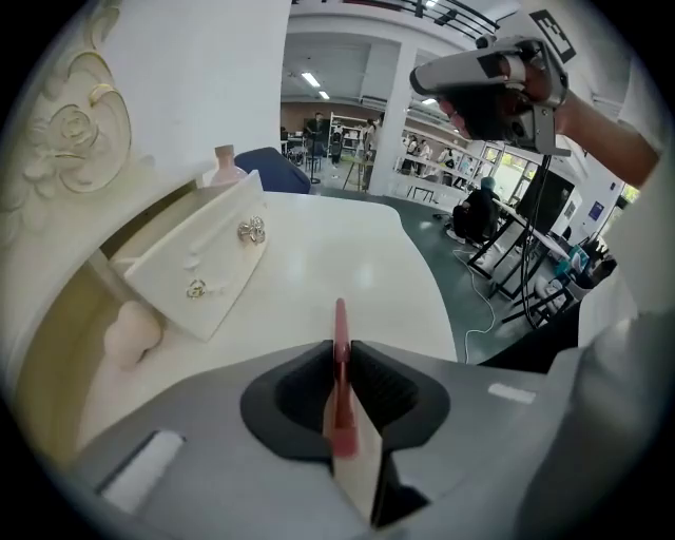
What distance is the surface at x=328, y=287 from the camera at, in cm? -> 14.8 centimetres
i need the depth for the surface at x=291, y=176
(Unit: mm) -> 608 millimetres
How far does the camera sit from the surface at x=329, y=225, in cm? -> 22.8 centimetres
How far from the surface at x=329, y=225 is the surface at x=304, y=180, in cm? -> 57.9 centimetres
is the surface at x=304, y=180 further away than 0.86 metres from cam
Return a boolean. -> false
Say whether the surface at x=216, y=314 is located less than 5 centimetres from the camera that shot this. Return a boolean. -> false
